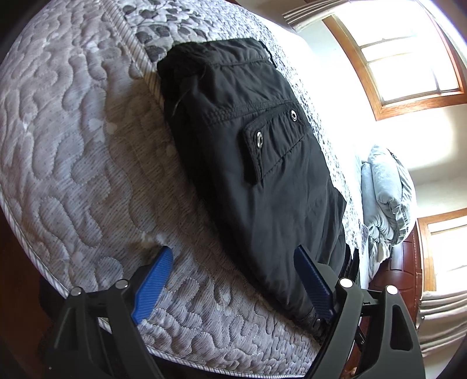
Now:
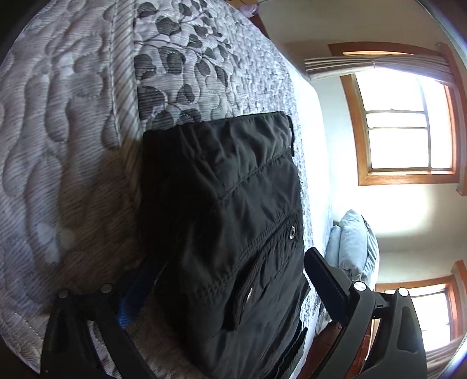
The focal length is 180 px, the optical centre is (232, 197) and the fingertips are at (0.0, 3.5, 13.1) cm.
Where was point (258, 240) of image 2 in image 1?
[256, 105]
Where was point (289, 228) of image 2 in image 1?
[288, 110]
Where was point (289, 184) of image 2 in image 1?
[276, 81]
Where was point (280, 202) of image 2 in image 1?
[272, 91]
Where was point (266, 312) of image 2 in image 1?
[298, 198]
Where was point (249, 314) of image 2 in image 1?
[276, 187]
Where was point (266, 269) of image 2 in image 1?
[276, 134]
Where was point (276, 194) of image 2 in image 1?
[266, 86]
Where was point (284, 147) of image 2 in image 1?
[260, 56]
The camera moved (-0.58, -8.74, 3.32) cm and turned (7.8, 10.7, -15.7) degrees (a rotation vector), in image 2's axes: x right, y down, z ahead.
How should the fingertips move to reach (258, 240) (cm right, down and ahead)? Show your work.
In image 1: (256, 105)
Lens distortion: too large to triangulate
Estimated depth ≈ 12.2 cm
Right of the camera = (x − centre x) × depth / focal length = (258 − 232) × 12.2 / 180 = 1.8 cm
Down from the camera = (y − centre y) × depth / focal length = (240 − 197) × 12.2 / 180 = 2.9 cm
From the fingertips = (right, down, depth) − fingertips = (1.8, 2.9, 12.2) − (0.0, 3.5, 13.1) = (1.8, -0.6, -0.9) cm
Would the fingertips close on that exact spot? yes
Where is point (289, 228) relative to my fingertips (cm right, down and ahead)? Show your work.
In image 1: (288, 110)
Lens distortion: too large to triangulate
Estimated depth ≈ 17.5 cm
Right of the camera ≈ 5.8 cm
Down from the camera ≈ 3.1 cm
From the fingertips = (right, down, depth) − fingertips = (5.8, 3.1, 17.5) − (0.0, 3.5, 13.1) = (5.8, -0.4, 4.4) cm
Would the fingertips close on that exact spot? no
